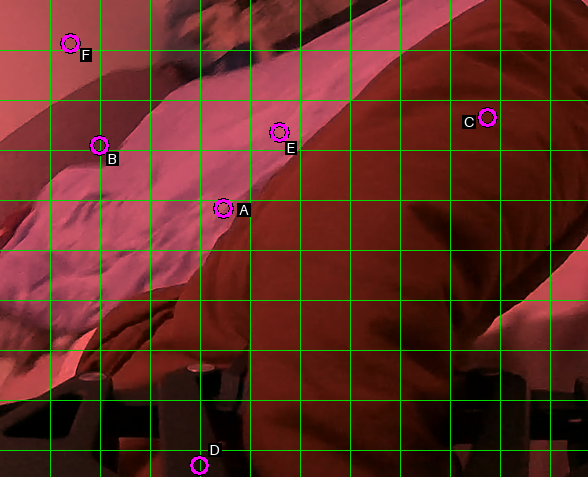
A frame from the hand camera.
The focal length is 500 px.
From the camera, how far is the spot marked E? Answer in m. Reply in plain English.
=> The camera is 0.883 metres from the spot marked E.
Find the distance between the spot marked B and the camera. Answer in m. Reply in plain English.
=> It's about 1.853 metres away.
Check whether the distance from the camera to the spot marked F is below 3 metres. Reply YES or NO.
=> YES
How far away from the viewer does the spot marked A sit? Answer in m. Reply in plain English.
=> 0.768 metres or so.
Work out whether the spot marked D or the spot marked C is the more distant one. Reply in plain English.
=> The spot marked C, I'd say.
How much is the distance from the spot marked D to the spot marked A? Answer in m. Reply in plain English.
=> About 0.714 metres, straight-line.
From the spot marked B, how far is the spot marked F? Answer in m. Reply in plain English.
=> Around 0.829 metres.
